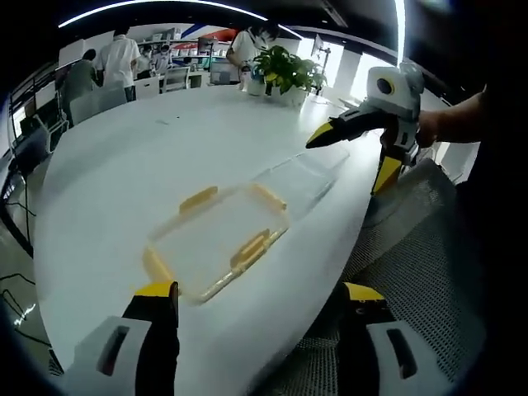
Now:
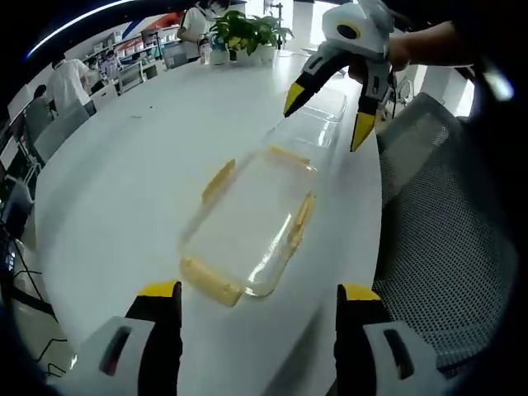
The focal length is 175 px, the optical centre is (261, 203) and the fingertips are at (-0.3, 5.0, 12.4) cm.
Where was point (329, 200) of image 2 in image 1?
[290, 244]
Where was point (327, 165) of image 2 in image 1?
[304, 213]
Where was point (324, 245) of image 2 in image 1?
[267, 279]
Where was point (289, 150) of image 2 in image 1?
[271, 193]
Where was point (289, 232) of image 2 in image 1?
[232, 258]
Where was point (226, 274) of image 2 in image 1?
[176, 275]
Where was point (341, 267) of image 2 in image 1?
[277, 304]
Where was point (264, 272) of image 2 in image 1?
[204, 284]
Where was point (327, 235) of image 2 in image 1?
[274, 272]
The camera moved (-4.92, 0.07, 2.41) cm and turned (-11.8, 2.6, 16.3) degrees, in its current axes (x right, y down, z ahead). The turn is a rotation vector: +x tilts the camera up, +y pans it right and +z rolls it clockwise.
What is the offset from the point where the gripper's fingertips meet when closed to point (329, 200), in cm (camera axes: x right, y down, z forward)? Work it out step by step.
Same point in image 1: (290, 244)
Lens distortion: small
With the camera's turn undone = (290, 244) rotated by (11.8, -2.6, -16.3) degrees = (286, 199)
Parallax in x = 286 - 329 = -43 px
Pixels from centre = 286 - 261 = 25 px
Depth = (focal length × move right - pixels from centre × move ahead) / parallax = (175 × (-4.92) - 25 × 2.41) / (-43) = (-861 - 60.25) / (-43) = -921.25 / (-43) = 21.4 cm
Right of the camera ≈ 8.8 cm
Down from the camera ≈ -0.4 cm
From the fingertips = (right, down, depth) - fingertips = (8.8, -0.4, 21.4) - (-0.3, 5.0, 12.4) = (9.1, -5.4, 9.0) cm
Would the fingertips close on that exact spot? no
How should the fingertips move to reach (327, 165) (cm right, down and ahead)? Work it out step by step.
Same point in image 1: (304, 213)
Lens distortion: too large to triangulate
Estimated depth ≈ 24.2 cm
Right of the camera ≈ 9.8 cm
Down from the camera ≈ -5.7 cm
From the fingertips = (right, down, depth) - fingertips = (9.8, -5.7, 24.2) - (-0.3, 5.0, 12.4) = (10.1, -10.7, 11.8) cm
Would the fingertips close on that exact spot? no
